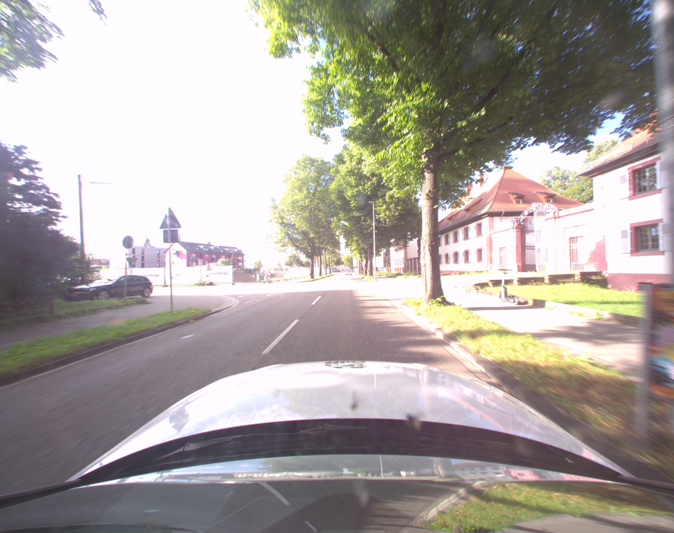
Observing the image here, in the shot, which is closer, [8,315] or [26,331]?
[26,331]

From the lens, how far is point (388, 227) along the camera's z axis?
30.9m

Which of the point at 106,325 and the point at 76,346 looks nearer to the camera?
the point at 76,346

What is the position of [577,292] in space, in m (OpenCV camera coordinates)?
(10.58, 1.20, 11.32)

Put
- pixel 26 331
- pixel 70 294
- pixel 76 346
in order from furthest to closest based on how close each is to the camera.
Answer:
1. pixel 70 294
2. pixel 26 331
3. pixel 76 346

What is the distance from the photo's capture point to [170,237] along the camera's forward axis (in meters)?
8.23

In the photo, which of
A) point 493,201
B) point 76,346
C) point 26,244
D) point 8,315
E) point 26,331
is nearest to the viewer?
point 76,346

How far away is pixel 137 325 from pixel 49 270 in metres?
5.46

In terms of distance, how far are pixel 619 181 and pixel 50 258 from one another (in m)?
26.2

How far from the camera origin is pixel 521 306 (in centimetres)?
832

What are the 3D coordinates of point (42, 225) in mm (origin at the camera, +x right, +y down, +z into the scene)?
(-9269, -1197, 7802)

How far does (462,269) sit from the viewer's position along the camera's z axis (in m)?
33.6

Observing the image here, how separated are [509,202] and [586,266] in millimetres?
13228

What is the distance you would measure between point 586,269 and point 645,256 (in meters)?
3.69

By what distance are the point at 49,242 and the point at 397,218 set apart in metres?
26.5

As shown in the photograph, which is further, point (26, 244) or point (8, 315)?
point (8, 315)

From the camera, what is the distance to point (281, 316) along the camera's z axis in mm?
8064

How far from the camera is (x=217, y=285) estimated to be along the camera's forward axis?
2554 centimetres

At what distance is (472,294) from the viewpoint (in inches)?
458

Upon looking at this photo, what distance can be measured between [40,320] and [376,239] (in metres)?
27.6

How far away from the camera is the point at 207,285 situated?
25.8 meters

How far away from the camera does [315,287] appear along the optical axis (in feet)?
64.6

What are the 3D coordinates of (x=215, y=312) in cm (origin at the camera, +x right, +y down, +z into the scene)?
(-470, 175, 942)
